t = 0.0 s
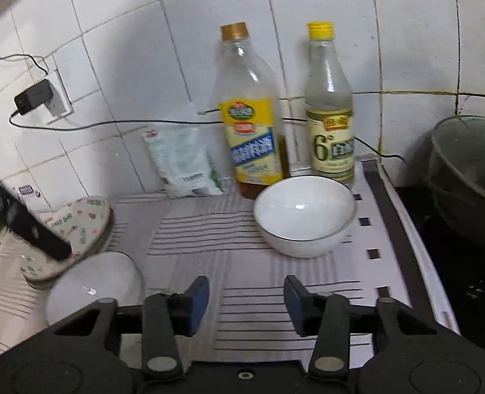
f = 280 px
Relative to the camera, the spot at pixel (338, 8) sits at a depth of 31 cm.
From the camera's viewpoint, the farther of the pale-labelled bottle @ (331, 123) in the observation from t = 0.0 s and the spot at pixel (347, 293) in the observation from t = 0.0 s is the pale-labelled bottle @ (331, 123) in the observation from t = 0.0 s.
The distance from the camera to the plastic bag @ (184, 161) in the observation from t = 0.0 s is 43 cm.
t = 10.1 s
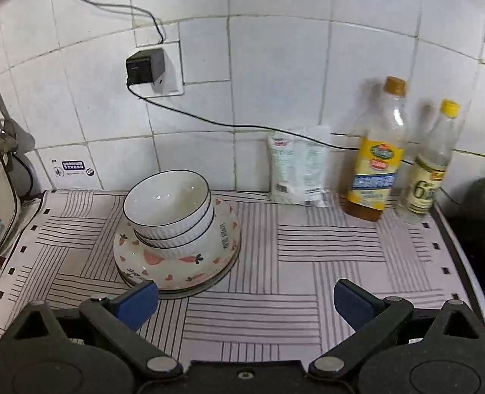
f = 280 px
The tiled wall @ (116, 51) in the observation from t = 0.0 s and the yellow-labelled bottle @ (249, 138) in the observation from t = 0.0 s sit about 26 cm from each other.
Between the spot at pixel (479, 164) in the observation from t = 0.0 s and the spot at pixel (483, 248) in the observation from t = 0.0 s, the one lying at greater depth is the spot at pixel (479, 164) in the observation from t = 0.0 s.
